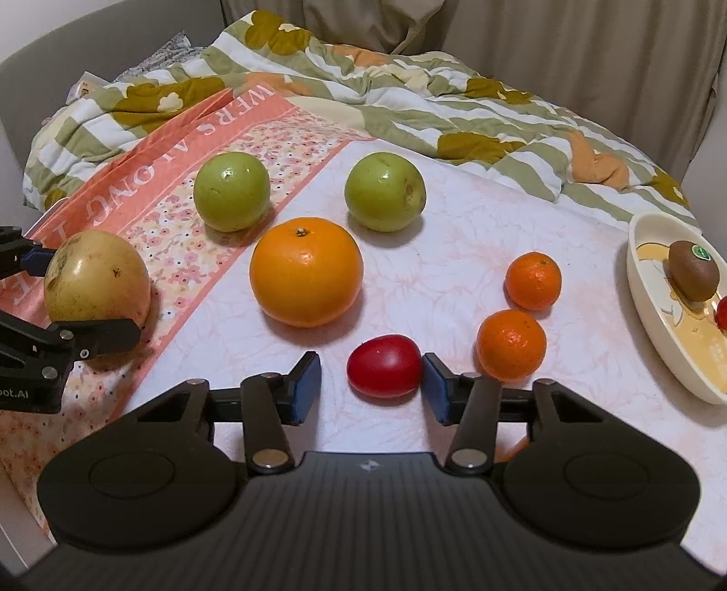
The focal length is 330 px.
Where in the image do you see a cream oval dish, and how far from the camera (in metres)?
(654,337), 0.164 metres

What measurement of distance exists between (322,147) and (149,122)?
0.718 m

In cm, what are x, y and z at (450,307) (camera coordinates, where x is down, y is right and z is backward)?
(1.6, 4.8, -19.4)

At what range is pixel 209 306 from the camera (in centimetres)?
18.4

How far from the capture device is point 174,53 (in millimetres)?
929

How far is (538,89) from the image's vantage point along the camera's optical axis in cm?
106.1

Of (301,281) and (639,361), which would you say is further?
(639,361)

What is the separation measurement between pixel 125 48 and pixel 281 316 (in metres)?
1.353

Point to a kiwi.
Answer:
(694, 271)

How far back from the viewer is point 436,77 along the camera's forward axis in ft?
2.929

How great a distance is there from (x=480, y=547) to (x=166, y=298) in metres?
0.208

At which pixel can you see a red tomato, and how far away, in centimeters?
(384,365), 14.7 centimeters

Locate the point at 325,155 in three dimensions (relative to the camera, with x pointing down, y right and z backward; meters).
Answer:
(-0.111, -0.038, -0.288)

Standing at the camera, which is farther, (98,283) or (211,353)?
(211,353)

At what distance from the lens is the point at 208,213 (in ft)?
0.651

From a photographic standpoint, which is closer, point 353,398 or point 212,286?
point 353,398

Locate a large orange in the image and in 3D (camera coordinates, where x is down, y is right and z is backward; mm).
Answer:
(306,272), at (-3, -28, -152)

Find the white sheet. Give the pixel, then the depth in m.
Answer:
(455, 273), 0.211 m

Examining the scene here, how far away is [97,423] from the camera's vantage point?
130mm

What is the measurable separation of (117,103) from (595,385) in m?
1.059

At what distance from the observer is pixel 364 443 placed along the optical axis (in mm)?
143

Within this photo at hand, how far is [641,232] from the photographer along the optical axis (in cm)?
22.7
